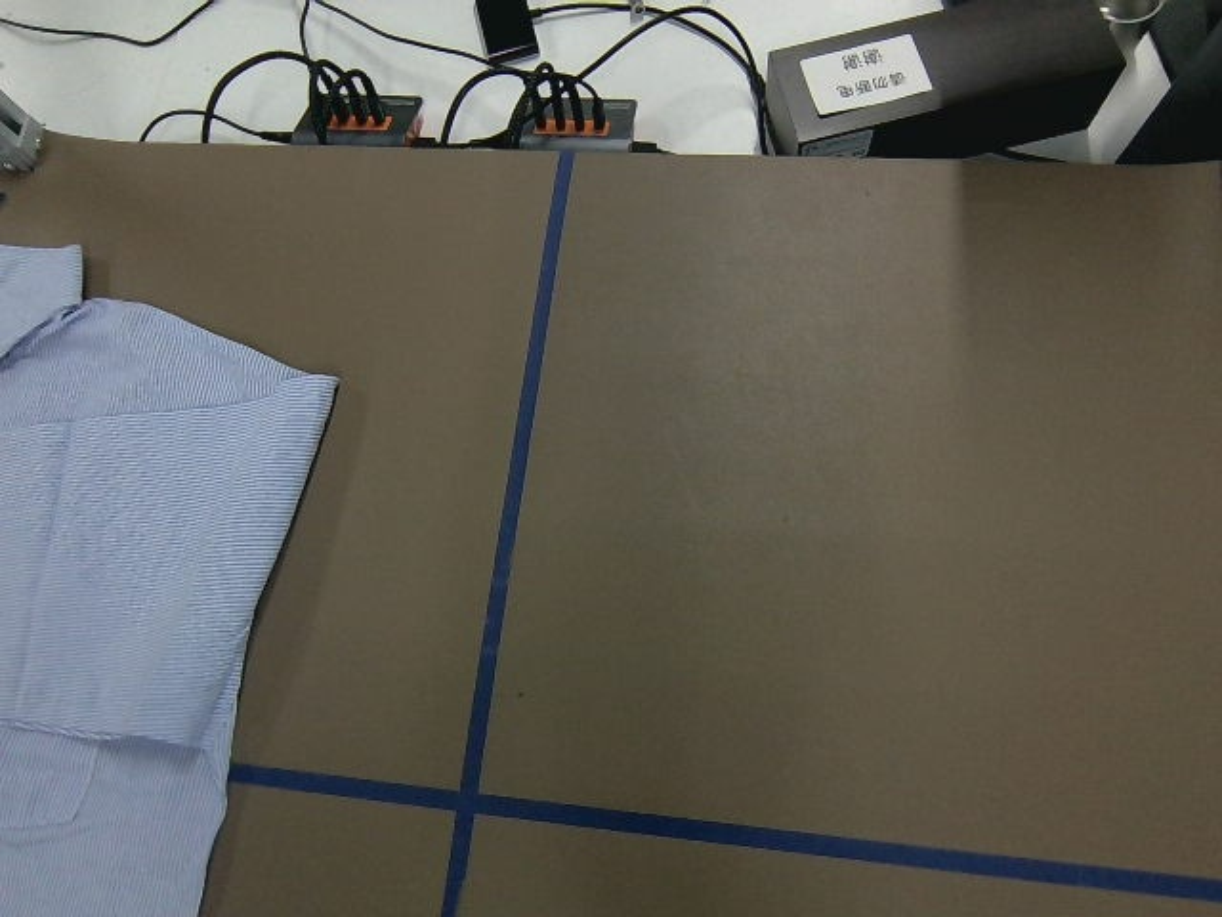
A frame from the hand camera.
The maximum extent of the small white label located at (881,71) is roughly 3.1 inches.
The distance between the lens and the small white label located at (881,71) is 24.1 inches.
